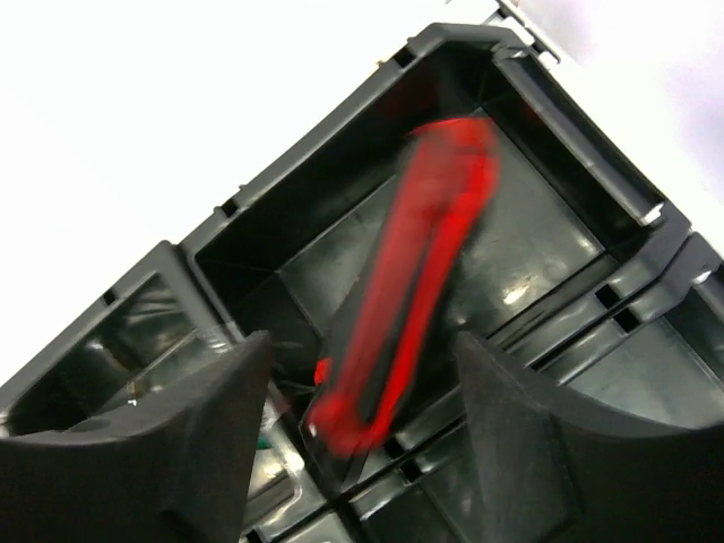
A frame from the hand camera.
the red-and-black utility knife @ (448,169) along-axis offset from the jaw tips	2.6 in.
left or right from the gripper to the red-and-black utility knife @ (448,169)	Right.
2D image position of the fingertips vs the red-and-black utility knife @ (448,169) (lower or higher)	Lower.
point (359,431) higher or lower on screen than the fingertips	Lower.
